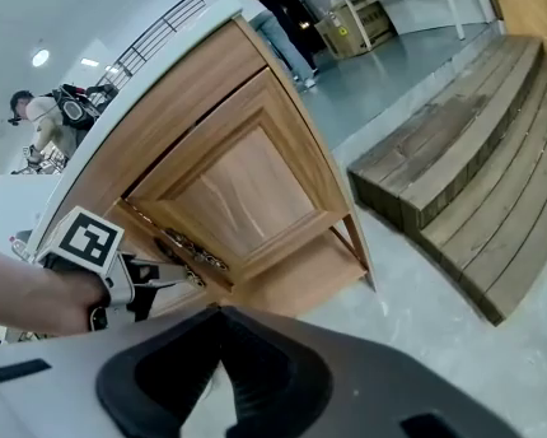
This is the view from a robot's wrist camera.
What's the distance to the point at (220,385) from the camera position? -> 56.3 cm
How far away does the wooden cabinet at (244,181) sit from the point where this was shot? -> 28.6 cm
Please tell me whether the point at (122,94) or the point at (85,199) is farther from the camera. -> the point at (85,199)
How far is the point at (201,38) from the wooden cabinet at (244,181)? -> 20.1 cm
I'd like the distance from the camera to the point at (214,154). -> 24.7 cm
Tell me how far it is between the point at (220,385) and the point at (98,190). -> 75.6 cm
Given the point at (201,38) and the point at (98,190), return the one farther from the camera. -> the point at (98,190)
